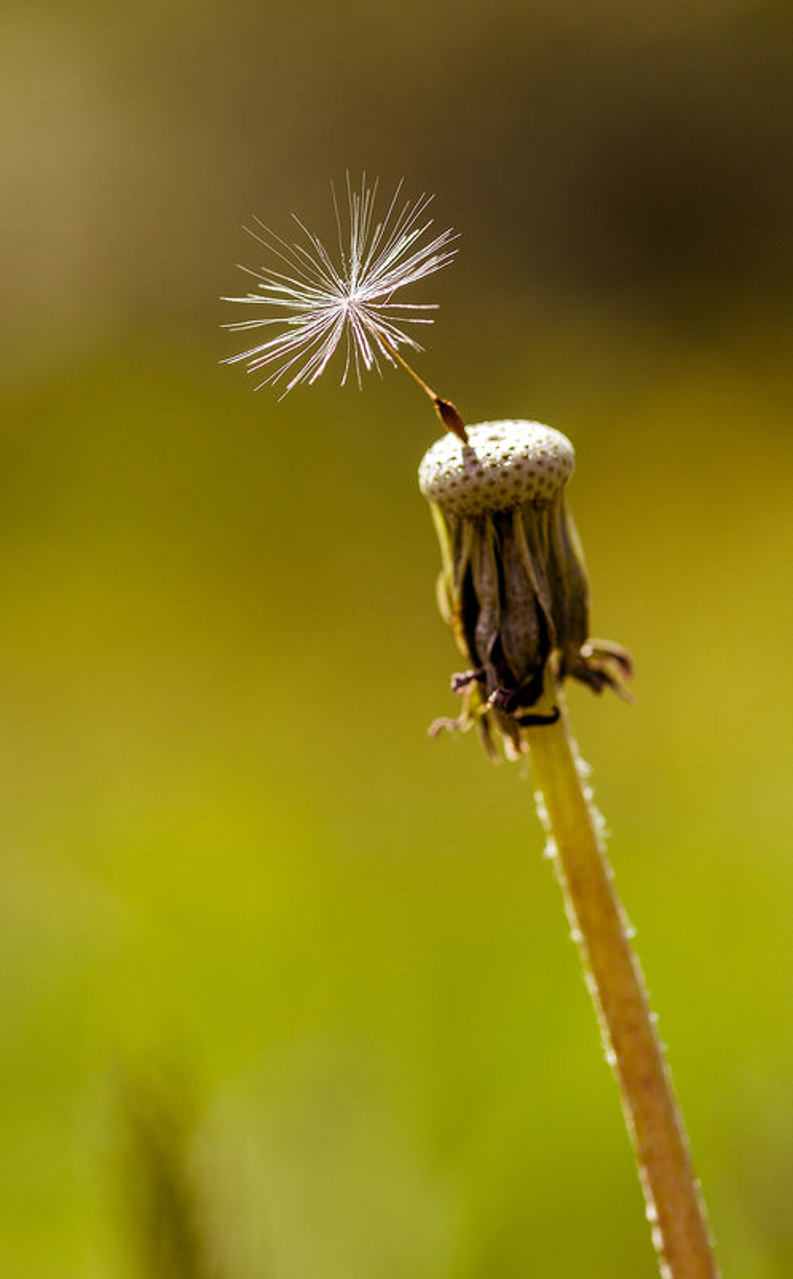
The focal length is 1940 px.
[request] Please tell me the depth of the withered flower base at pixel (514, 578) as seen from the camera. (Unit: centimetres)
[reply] Around 9.5 centimetres
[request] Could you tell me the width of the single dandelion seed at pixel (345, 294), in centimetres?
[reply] Around 1.3 centimetres
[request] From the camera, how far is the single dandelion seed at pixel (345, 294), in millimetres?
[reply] Around 114 millimetres
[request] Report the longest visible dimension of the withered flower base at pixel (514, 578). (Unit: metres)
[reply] Around 0.016 metres
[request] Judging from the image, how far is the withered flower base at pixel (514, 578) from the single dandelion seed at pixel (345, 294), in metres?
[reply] Around 0.027 metres
